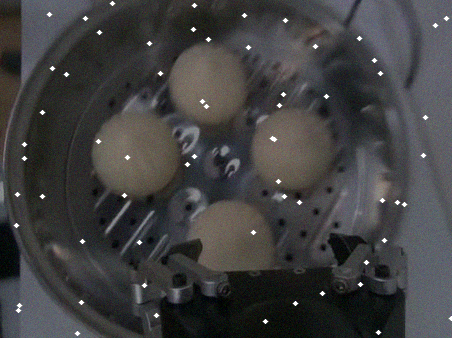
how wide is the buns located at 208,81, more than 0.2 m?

no

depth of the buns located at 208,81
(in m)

about 0.267 m

